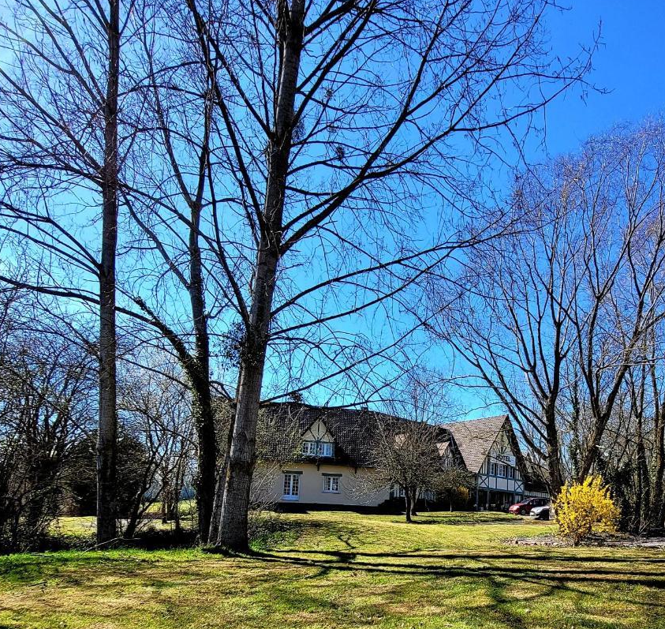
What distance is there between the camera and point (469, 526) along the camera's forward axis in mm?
22368

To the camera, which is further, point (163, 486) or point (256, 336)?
point (163, 486)

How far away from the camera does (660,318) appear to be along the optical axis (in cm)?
1450

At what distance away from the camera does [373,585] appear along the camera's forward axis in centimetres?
491

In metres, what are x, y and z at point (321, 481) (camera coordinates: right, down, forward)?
(-0.77, 11.44, 35.63)

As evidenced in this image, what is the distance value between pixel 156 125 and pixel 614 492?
1721 cm

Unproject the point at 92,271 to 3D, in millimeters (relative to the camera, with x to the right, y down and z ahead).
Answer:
(-3634, -656, 7833)

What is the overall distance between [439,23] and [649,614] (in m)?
5.70

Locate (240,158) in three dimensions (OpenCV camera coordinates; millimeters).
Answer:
(-980, -1653, 5504)

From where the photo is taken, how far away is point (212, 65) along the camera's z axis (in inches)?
203

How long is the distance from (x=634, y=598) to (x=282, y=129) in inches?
238

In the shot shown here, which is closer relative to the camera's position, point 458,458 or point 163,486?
point 163,486

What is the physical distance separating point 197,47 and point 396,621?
17.7 feet

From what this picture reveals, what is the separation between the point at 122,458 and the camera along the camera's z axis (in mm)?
12239

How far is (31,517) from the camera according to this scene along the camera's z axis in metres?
10.2

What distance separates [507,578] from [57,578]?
4473 millimetres

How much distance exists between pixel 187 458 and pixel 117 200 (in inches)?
342

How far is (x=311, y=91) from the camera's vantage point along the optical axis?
20.3 ft

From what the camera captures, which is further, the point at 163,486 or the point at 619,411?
the point at 619,411

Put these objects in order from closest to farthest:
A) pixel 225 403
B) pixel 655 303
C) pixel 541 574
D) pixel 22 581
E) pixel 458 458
pixel 22 581 → pixel 541 574 → pixel 225 403 → pixel 655 303 → pixel 458 458

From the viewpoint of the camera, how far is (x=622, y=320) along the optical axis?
16247 mm

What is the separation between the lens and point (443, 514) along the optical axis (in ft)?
107

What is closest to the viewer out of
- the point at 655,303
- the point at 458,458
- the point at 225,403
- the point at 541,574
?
the point at 541,574
